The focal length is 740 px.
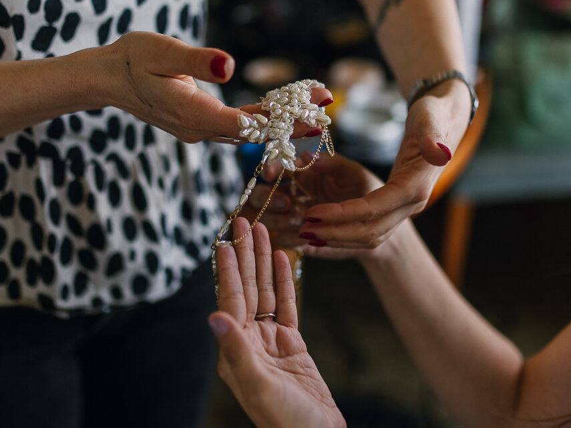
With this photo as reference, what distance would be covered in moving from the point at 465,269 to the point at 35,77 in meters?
2.08

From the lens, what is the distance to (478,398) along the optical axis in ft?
3.25

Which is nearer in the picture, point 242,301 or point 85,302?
point 242,301

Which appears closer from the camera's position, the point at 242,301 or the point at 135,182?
the point at 242,301

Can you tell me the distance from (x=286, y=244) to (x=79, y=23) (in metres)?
0.36

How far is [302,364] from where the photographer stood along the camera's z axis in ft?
2.46

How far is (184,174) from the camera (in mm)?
1008

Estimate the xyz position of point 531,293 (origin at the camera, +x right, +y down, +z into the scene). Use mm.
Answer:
(818, 264, 2469)

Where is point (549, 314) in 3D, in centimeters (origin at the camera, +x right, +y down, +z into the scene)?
(84, 32, 238)

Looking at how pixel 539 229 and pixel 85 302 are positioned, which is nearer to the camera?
pixel 85 302

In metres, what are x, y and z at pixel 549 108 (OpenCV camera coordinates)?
(0.71, -0.28, 1.97)

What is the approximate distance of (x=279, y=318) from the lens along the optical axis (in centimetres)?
77

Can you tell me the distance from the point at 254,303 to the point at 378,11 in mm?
520

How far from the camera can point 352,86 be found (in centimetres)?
182

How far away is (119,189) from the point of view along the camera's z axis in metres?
0.94

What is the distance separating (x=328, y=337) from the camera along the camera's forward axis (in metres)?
2.31

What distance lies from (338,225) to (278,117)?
0.14 metres

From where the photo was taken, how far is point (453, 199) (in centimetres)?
206

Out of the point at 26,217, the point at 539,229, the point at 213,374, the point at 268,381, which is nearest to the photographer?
the point at 268,381

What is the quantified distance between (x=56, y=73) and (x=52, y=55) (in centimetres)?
17

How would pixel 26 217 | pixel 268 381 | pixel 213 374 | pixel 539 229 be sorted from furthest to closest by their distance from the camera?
pixel 539 229
pixel 213 374
pixel 26 217
pixel 268 381

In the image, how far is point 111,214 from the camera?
937 millimetres

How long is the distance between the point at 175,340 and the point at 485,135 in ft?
4.32
